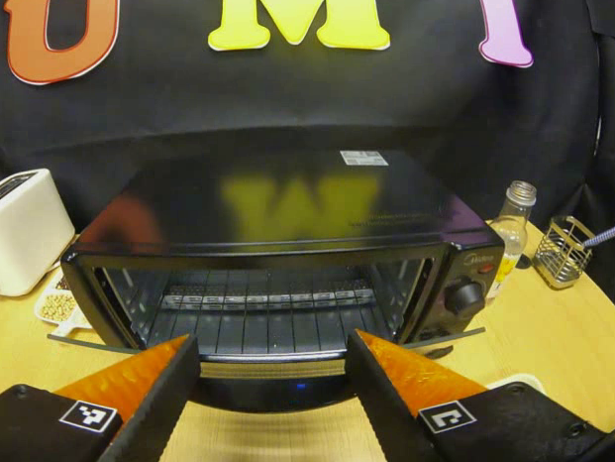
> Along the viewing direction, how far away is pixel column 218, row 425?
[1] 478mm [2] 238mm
[2] 238mm
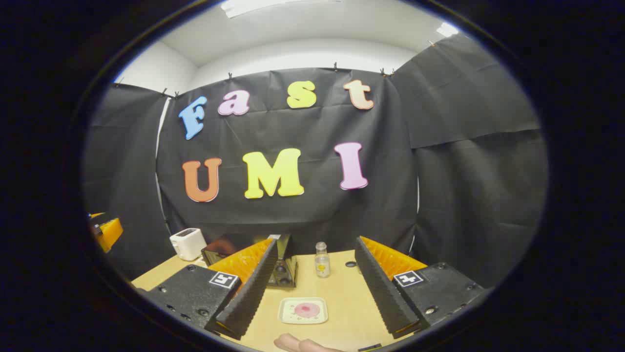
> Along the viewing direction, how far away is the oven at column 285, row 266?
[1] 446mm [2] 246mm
[1] 446mm
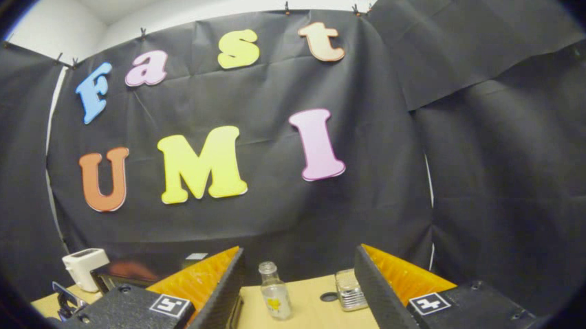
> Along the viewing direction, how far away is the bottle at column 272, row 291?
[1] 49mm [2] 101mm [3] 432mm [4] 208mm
[3] 432mm
